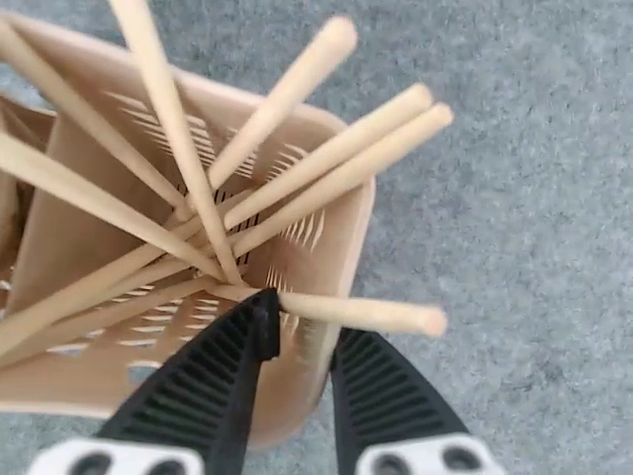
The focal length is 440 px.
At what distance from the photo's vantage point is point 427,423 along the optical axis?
86 mm

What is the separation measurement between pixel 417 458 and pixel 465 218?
0.216 m

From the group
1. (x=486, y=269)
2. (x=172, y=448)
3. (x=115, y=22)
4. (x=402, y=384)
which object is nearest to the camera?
(x=172, y=448)

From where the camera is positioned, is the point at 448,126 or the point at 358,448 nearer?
the point at 358,448

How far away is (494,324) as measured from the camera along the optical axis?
0.280m

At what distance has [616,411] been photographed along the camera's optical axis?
11.74 inches

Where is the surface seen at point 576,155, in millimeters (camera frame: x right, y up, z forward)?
(160, 53, 288)

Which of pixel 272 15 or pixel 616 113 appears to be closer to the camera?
pixel 272 15

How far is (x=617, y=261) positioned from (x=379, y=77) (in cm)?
19.7

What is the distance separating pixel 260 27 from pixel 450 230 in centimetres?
16.1

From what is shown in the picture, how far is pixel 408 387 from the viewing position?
9.5cm

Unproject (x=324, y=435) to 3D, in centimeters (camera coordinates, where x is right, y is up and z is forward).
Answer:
(-0.1, -11.5, 26.0)

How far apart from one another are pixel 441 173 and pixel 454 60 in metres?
0.068

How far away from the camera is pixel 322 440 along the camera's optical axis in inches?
10.25

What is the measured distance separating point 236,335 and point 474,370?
0.692 feet

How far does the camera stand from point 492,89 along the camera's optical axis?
27.6 centimetres

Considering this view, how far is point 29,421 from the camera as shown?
230mm

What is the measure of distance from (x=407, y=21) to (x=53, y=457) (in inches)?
10.63

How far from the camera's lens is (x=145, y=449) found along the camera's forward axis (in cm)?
7.2

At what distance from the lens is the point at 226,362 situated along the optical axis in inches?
3.95

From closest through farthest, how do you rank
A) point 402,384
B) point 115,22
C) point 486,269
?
point 402,384
point 115,22
point 486,269

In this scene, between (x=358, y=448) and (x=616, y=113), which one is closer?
(x=358, y=448)

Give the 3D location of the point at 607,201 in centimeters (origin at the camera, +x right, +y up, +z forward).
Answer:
(18.4, 2.4, 29.3)
